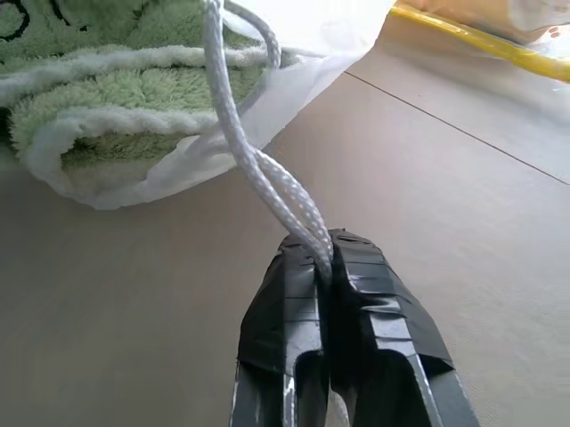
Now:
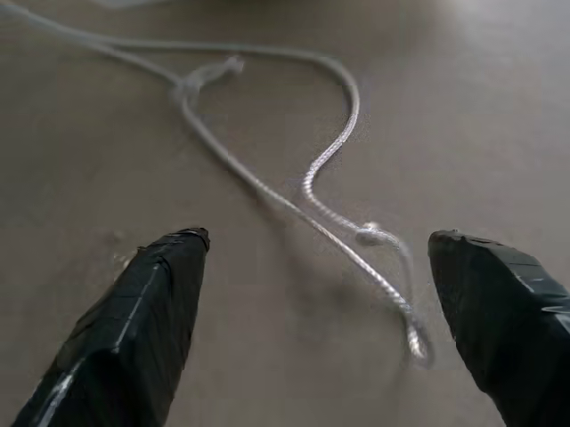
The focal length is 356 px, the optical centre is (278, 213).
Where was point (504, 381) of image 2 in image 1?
on the gripper
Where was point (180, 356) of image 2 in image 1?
on the gripper
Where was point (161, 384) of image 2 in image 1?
on the gripper
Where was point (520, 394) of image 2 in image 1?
on the gripper
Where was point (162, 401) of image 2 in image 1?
on the gripper
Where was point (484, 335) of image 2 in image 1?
on the gripper
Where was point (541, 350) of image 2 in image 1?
on the gripper
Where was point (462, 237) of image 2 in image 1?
on the gripper
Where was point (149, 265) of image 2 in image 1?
on the gripper
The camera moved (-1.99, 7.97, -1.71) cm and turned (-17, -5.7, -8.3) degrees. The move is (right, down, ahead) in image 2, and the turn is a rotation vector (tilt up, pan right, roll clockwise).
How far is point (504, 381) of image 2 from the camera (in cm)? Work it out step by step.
In image 1: it moves with the camera, so can't triangulate
Depth ≈ 6.9 cm
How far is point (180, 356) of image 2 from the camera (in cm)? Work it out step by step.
In image 1: it moves with the camera, so can't triangulate
Depth ≈ 7.8 cm
